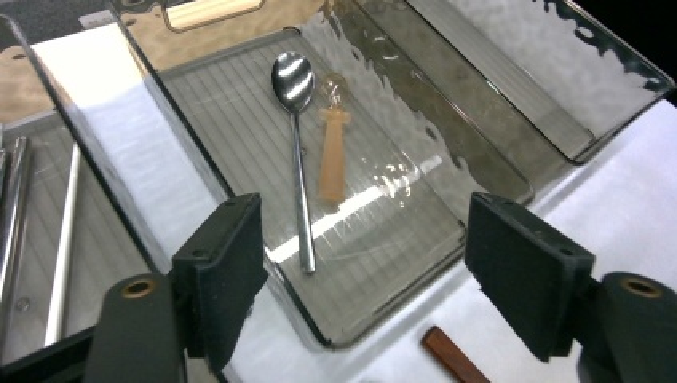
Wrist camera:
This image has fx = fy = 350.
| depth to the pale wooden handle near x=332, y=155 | 26 cm. |
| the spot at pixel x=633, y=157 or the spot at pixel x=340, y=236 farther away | The spot at pixel x=633, y=157. |
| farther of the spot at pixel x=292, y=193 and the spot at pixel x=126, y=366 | The spot at pixel x=292, y=193. |
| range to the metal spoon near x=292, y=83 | 28 cm. |
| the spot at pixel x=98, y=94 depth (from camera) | 27 cm. |
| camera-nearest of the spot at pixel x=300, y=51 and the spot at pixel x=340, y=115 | The spot at pixel x=340, y=115. |
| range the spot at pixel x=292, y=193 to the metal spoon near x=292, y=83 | 9 cm. |
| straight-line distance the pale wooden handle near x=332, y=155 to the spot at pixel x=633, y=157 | 31 cm. |
